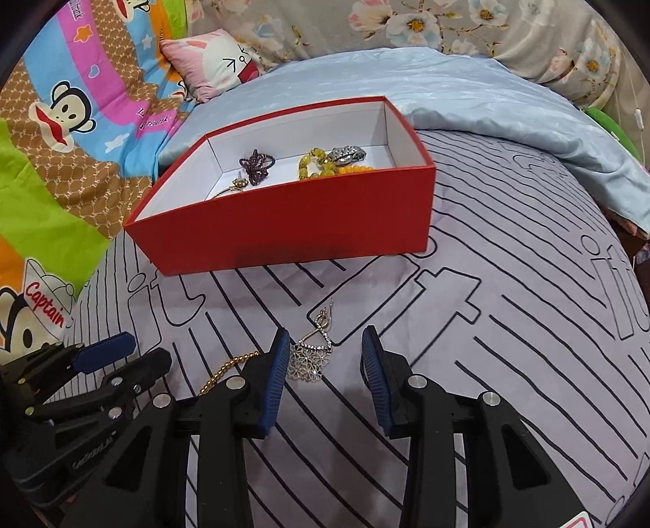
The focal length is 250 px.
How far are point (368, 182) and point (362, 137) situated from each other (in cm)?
18.4

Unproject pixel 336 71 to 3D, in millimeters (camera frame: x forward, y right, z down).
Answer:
(552, 28, -581)

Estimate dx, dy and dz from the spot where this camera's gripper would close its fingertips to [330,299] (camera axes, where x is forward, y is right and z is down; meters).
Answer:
(0.026, 0.002, -0.020)

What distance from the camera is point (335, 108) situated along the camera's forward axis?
239 mm

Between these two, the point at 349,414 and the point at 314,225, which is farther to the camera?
the point at 314,225

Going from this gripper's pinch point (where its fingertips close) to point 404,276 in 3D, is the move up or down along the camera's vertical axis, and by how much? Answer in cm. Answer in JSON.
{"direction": "up", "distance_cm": 3.5}

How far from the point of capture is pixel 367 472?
9.3cm

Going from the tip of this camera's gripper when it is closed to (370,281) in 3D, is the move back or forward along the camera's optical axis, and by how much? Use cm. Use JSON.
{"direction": "forward", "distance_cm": 2.9}

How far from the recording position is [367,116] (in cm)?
24.4

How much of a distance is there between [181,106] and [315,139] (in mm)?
572

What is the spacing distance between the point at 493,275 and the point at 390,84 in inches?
16.81

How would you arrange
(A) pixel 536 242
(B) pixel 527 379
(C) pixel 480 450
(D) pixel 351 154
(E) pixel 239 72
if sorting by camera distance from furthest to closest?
(E) pixel 239 72
(D) pixel 351 154
(A) pixel 536 242
(B) pixel 527 379
(C) pixel 480 450

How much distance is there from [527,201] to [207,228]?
27.0 cm

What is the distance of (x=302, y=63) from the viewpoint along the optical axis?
70.9 cm

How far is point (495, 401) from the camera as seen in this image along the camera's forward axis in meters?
0.061

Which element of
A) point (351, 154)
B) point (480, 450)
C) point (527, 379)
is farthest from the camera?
point (351, 154)

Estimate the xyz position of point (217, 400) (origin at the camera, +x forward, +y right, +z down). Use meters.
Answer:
(0.067, -0.034, 0.040)

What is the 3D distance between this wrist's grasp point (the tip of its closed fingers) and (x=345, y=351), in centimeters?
1.2

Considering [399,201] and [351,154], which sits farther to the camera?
[351,154]

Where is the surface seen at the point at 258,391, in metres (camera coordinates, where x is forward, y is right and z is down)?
(0.075, -0.023, 0.039)

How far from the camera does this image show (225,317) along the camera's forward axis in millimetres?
162

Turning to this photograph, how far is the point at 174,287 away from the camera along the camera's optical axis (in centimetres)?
19.0

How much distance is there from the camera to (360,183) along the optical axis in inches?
4.85

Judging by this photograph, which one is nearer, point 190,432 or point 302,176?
point 190,432

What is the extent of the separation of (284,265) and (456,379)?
134 mm

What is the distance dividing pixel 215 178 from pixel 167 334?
21.6 centimetres

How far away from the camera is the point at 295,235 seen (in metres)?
0.156
